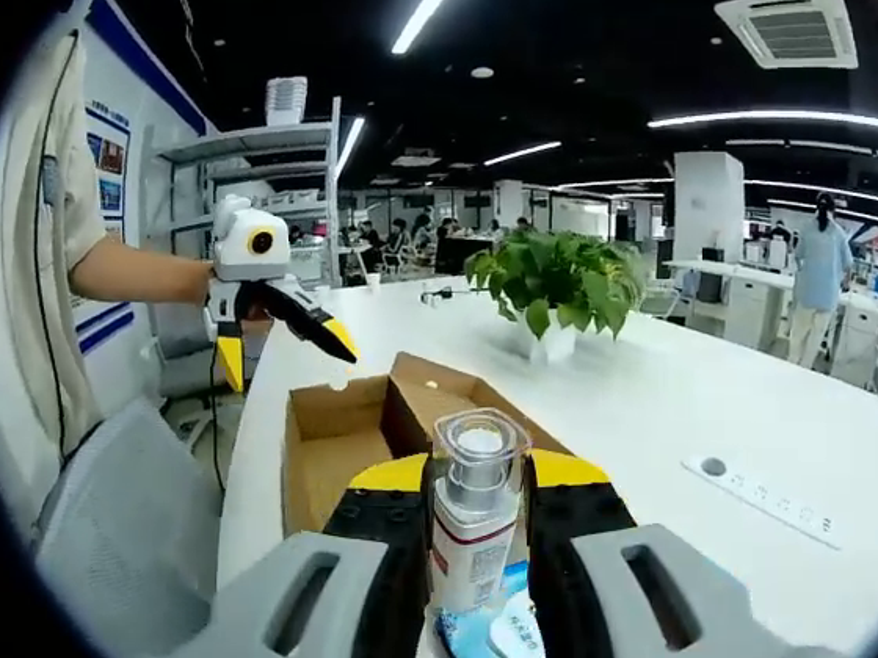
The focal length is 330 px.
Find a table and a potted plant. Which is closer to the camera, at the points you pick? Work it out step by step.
Table: pixel (728, 395), depth ≈ 49.9 cm
Potted plant: pixel (555, 282), depth ≈ 62.9 cm
Comparison: 49.9 < 62.9
Closer to the camera: table
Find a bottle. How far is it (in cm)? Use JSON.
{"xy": [478, 524], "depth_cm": 8.9}
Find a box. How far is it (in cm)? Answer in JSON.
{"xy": [351, 430], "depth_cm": 44.7}
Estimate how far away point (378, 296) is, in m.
1.40
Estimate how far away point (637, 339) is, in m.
0.84
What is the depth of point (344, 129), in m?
3.88
